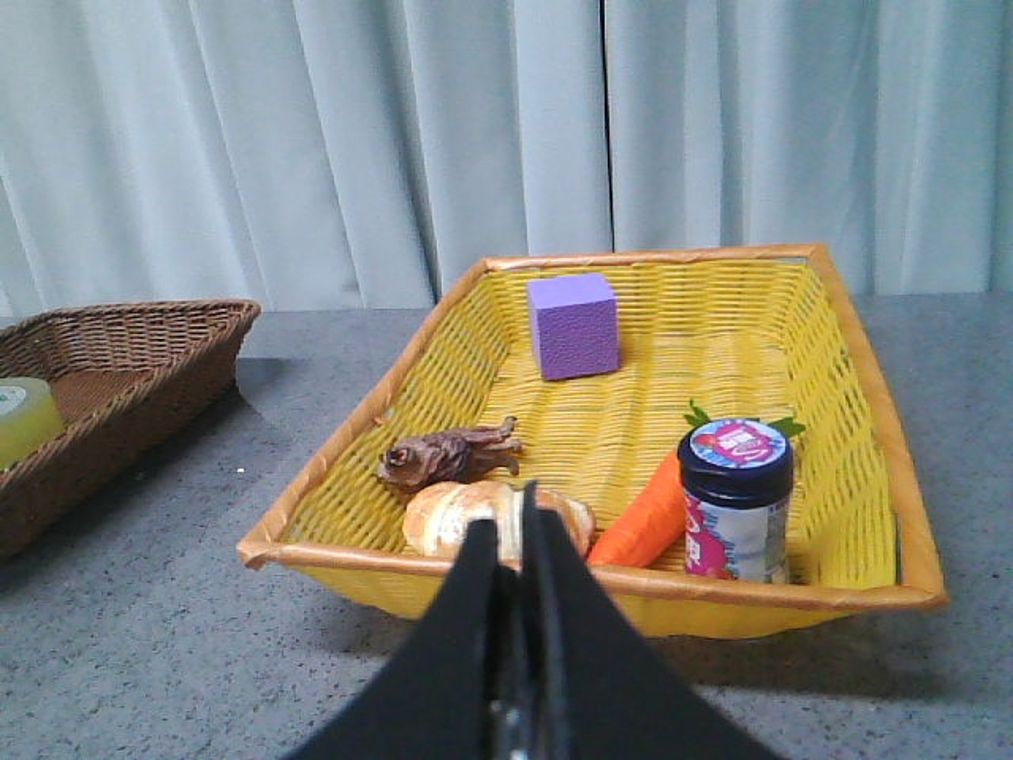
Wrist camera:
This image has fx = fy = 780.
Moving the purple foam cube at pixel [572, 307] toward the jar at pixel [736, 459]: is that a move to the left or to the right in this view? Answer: Right
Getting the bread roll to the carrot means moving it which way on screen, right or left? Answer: Right
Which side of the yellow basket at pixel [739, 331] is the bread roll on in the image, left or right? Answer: Left
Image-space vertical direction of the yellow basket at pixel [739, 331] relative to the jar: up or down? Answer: Up
